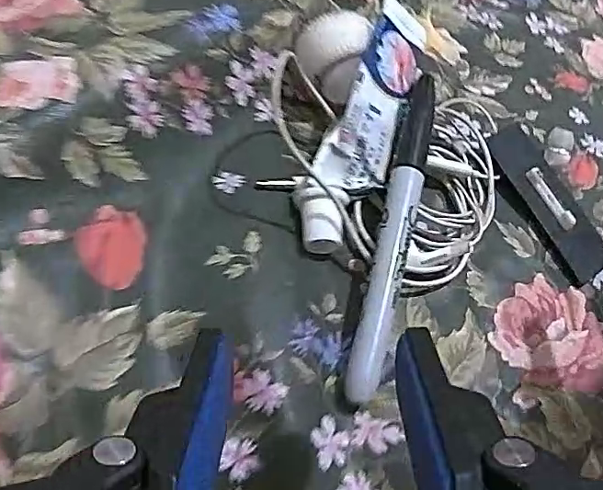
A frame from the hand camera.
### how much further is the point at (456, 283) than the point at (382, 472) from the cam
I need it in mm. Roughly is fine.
42 mm

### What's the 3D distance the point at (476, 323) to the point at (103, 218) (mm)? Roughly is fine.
135 mm

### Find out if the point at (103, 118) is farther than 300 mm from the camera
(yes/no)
No

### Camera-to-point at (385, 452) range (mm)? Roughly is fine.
166 mm

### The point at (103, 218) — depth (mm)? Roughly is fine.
180 mm

